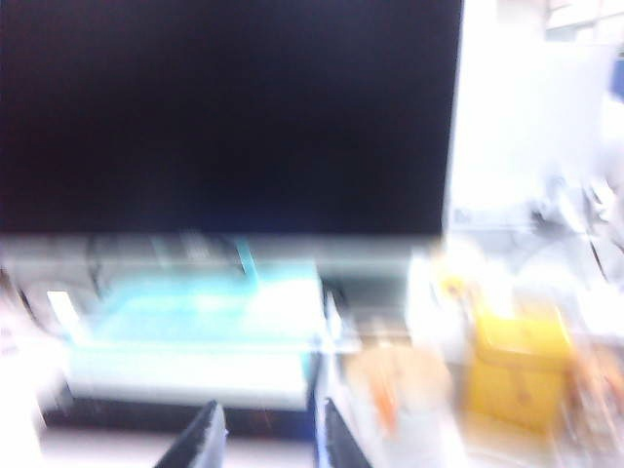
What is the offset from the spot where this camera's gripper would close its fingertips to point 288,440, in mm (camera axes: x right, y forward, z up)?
(-19, 331, -162)

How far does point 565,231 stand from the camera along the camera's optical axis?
535mm

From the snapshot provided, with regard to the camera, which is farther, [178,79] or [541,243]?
[541,243]

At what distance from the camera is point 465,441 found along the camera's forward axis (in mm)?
398

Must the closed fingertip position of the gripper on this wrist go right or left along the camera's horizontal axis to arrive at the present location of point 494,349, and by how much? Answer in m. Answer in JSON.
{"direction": "right", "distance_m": 0.161}

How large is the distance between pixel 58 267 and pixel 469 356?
1.981ft

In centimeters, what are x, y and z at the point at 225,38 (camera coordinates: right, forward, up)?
(-8.0, 38.9, 16.9)

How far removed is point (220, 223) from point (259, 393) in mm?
171

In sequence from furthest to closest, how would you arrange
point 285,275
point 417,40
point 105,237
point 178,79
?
point 285,275, point 105,237, point 178,79, point 417,40

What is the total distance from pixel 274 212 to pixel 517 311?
24.4 centimetres

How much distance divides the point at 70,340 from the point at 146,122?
234 mm

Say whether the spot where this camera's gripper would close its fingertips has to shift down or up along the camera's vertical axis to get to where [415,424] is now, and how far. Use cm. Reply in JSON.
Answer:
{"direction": "down", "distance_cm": 13.1}

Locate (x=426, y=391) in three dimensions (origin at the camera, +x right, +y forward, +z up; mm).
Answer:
(98, 401, -143)

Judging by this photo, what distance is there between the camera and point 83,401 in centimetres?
44.3

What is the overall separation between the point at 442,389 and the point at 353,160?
22.6cm

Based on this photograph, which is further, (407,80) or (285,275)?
(285,275)

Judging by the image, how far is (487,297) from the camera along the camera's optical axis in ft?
1.413

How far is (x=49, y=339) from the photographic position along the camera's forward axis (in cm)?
58.8

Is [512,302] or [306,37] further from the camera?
[512,302]

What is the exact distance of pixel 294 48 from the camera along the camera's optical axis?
1.250ft

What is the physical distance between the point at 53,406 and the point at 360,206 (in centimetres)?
36.5

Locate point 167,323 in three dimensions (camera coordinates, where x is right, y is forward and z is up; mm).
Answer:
(-152, 451, -92)

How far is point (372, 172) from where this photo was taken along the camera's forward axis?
1.354 feet

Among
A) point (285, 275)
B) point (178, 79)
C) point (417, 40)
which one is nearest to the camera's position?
point (417, 40)

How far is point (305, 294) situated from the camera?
1.673 ft

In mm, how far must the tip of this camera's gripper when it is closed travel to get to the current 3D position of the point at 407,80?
332

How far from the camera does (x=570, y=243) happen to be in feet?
1.753
